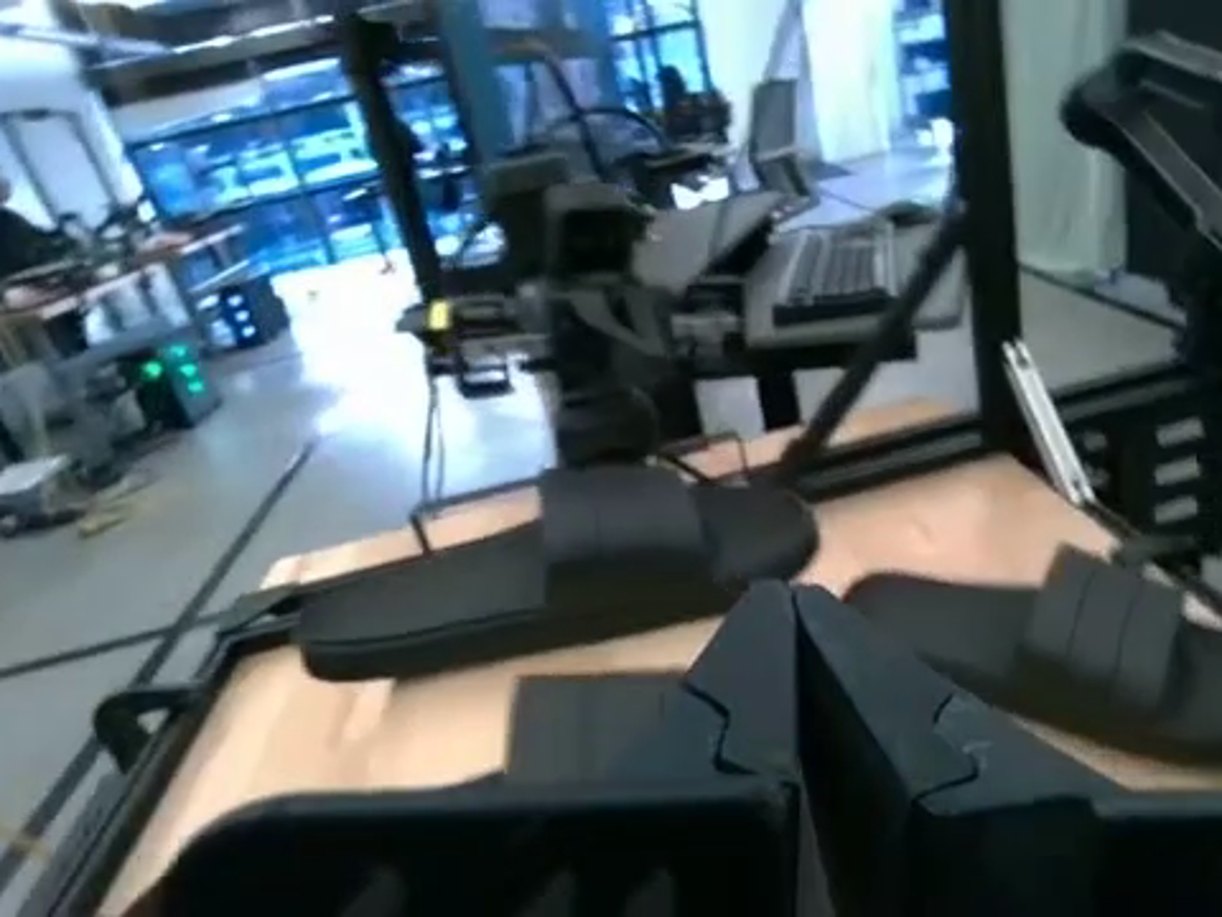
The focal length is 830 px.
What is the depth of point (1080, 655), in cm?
45.1
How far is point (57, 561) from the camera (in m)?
3.132
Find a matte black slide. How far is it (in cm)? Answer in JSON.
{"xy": [1078, 650], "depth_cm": 45.3}
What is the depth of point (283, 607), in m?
0.742
